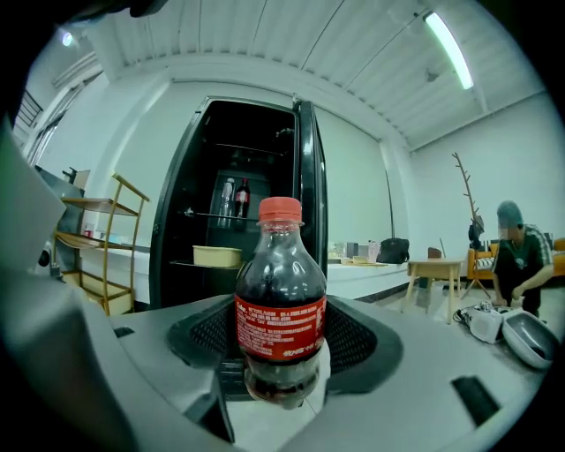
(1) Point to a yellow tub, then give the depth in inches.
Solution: (217, 257), 11.9 inches
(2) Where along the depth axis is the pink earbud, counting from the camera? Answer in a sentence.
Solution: This photo doesn't show any pink earbud.
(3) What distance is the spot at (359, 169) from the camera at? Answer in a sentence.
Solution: I'd say 63.0 inches.
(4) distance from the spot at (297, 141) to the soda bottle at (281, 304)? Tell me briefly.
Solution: Roughly 18.6 inches.
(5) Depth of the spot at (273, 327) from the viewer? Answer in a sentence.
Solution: The camera is 2.3 inches from the spot at (273, 327).
